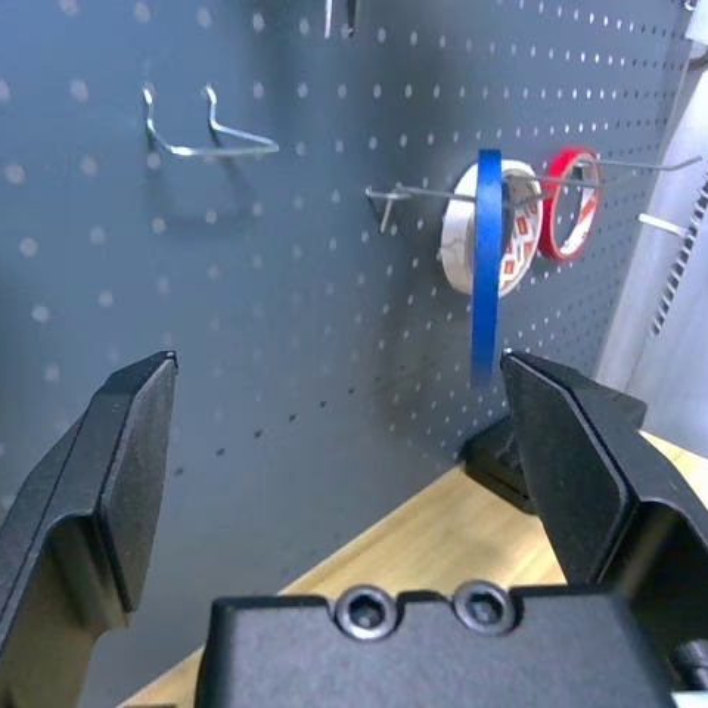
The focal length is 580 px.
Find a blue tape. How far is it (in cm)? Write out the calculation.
Pixel: (490, 158)
Endpoints: (483, 384), (491, 151)
Apparent size = √((491 − 483)² + (384 − 151)²) = 233 px
Physical size ≈ 12.3 cm
Depth = focal length × physical size / apparent size = 580 × 12.3 / 233 = 30.6 cm
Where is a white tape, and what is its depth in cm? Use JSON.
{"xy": [457, 250], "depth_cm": 37.0}
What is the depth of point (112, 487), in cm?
8.0
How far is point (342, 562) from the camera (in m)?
0.42
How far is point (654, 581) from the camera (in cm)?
8.5
